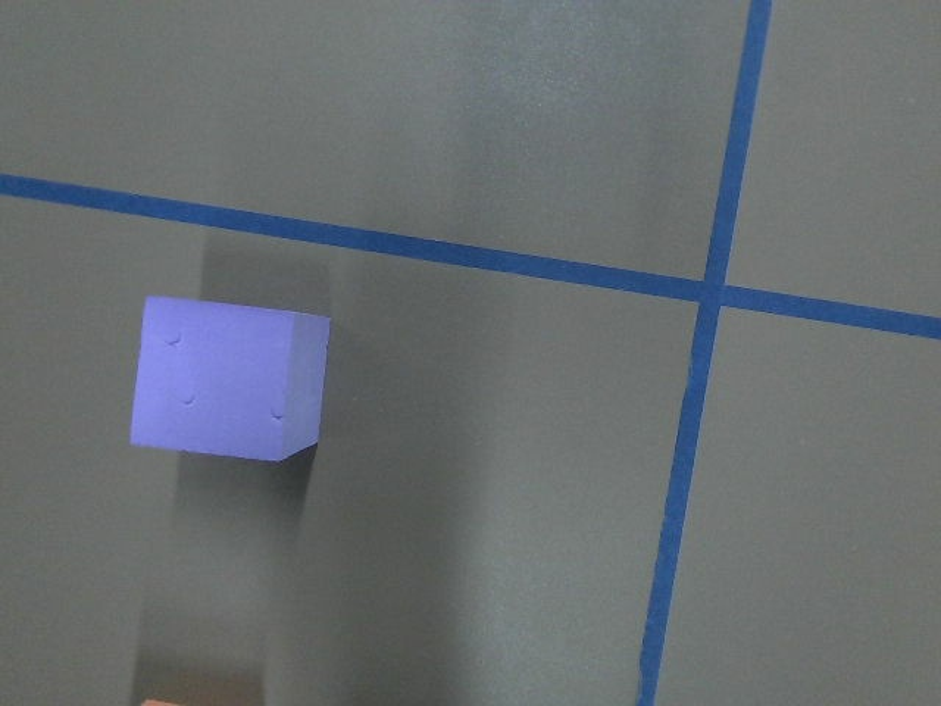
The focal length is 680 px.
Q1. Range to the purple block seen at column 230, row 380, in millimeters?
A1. It's 272 millimeters away.

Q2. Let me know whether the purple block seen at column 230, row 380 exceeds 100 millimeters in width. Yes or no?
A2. no

